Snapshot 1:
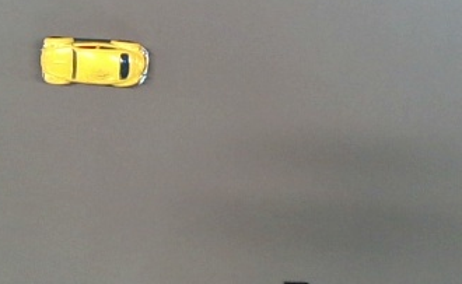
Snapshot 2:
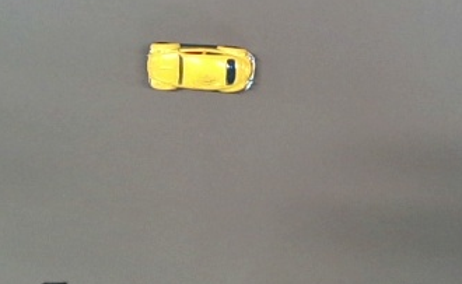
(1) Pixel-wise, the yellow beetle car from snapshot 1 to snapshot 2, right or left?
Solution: right
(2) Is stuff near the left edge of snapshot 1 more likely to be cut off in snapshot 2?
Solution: no
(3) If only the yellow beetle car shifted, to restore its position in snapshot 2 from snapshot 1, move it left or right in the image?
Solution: right
